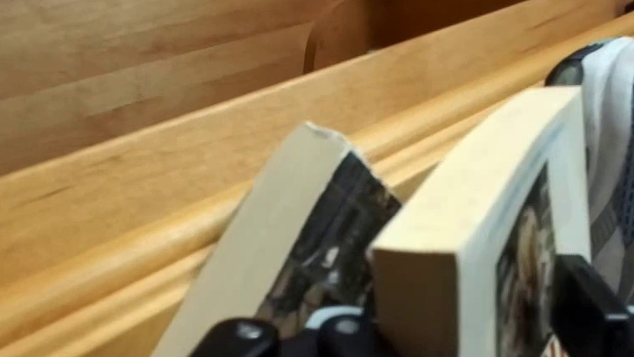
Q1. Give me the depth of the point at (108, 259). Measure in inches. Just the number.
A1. 6.2

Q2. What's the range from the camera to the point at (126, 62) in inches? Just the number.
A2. 23.0

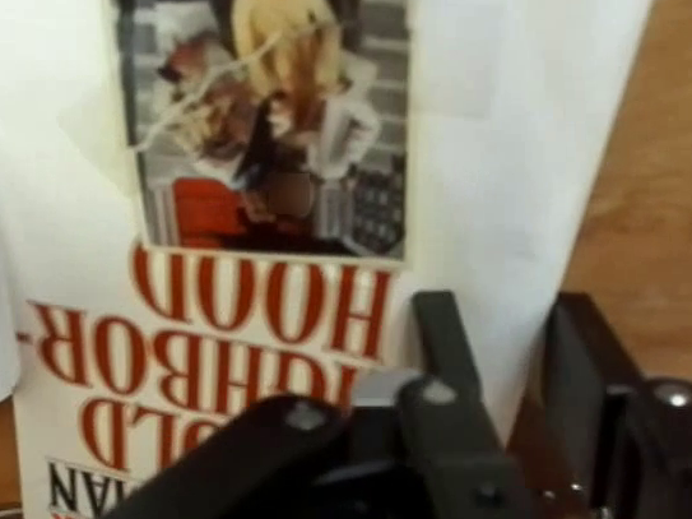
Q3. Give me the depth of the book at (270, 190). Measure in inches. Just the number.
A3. 6.3

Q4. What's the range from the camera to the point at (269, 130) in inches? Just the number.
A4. 6.1

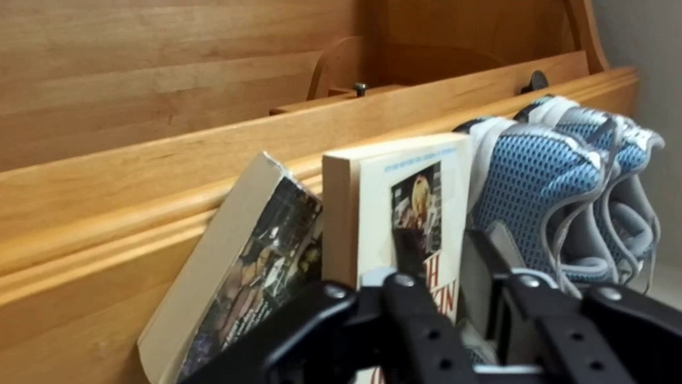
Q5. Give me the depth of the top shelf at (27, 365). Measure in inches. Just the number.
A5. 7.6

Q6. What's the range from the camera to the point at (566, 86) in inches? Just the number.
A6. 19.2

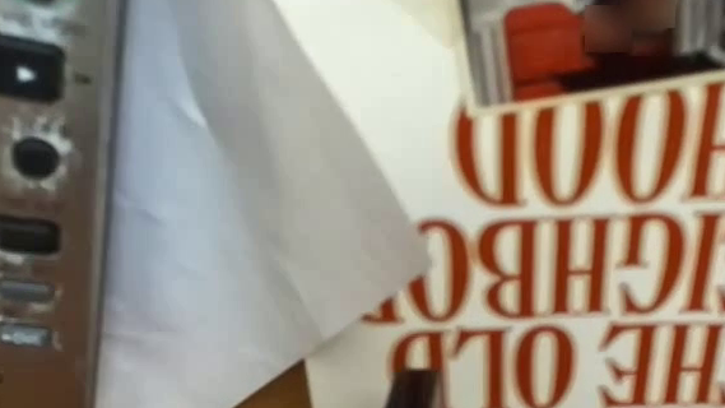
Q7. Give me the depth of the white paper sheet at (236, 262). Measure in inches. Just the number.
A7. 7.3

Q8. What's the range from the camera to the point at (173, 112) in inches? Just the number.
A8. 6.6

